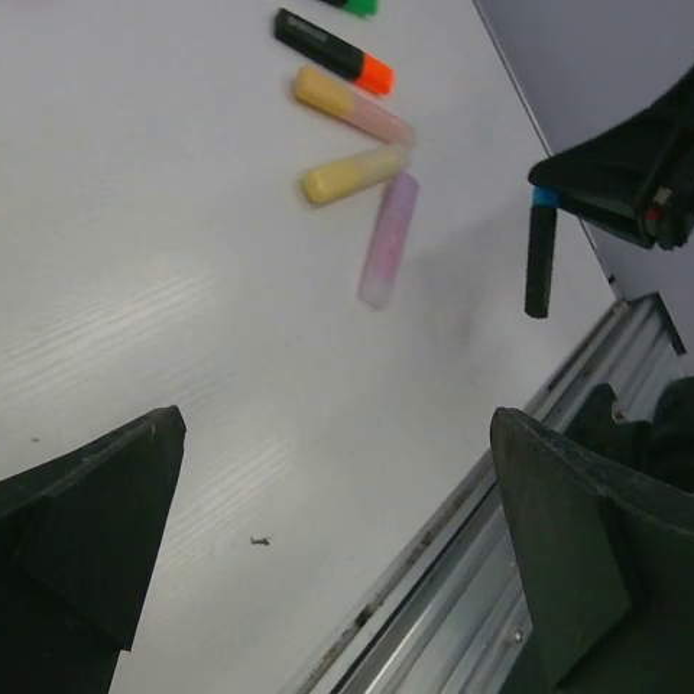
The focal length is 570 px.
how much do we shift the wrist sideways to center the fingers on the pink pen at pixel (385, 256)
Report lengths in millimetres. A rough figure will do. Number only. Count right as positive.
26
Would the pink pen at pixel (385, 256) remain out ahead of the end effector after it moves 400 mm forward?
no
